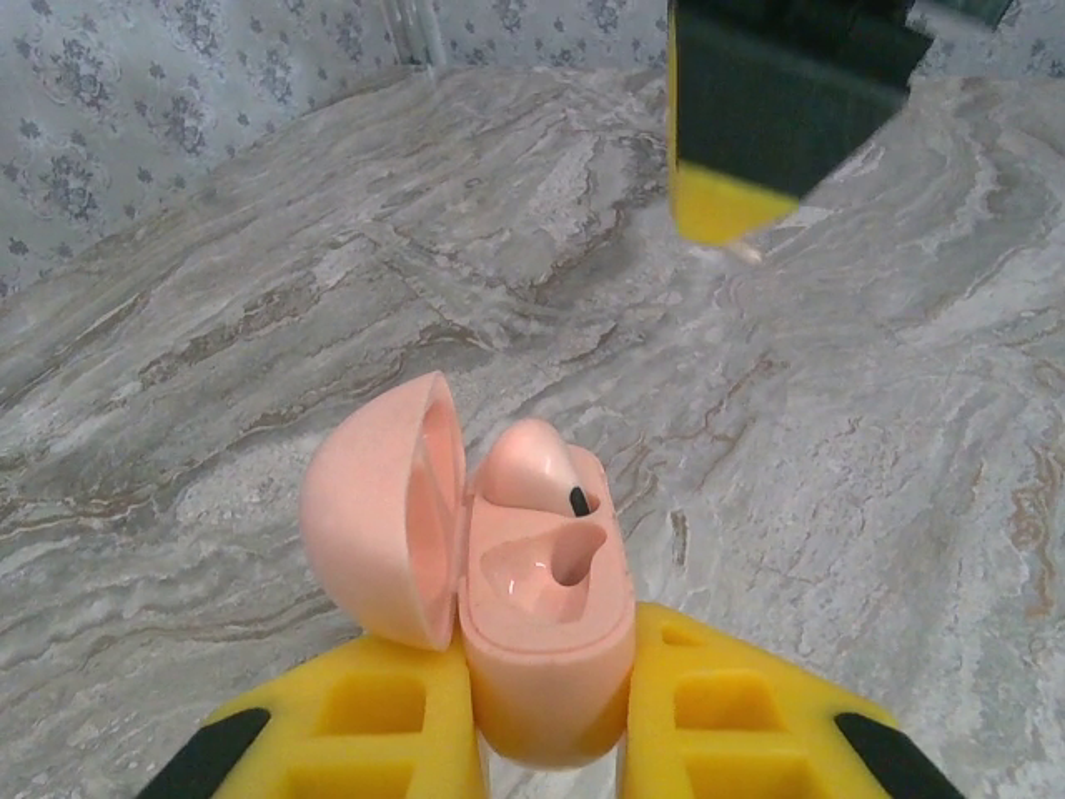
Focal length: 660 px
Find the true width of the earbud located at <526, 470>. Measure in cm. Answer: About 1.3 centimetres
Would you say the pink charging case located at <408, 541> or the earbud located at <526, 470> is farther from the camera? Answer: The earbud
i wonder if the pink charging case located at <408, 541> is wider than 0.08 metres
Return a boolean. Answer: False
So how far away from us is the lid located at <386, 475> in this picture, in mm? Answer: About 71 millimetres
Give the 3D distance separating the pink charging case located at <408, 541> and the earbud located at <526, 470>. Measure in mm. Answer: About 28 millimetres
